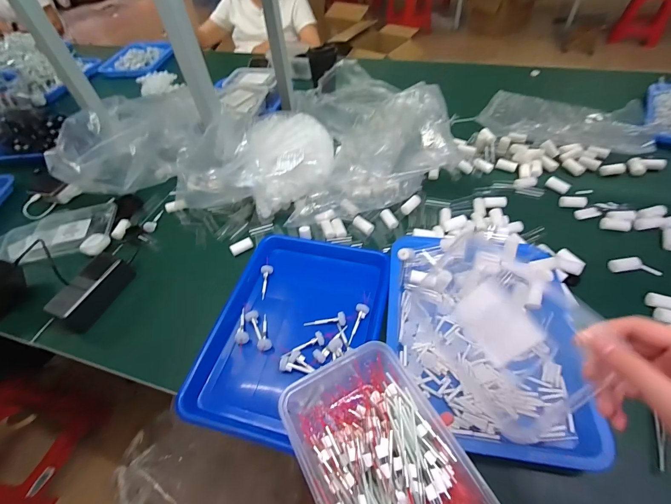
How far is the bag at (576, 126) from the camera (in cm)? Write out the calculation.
Edges: (475, 121), (652, 133)
Physical size ~ 45.1 cm
Apparent size = sqrt((652 - 475)**2 + (133 - 121)**2) = 177 px
Focal length ~ 320 px
Depth = focal length * physical size / apparent size = 320 * 45.1 / 177 = 81.5 cm
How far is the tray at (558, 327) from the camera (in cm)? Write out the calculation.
Edges: (523, 245), (523, 462)
Physical size ~ 32.1 cm
Apparent size = 462 - 245 = 217 px
Depth = focal length * physical size / apparent size = 320 * 32.1 / 217 = 47.3 cm
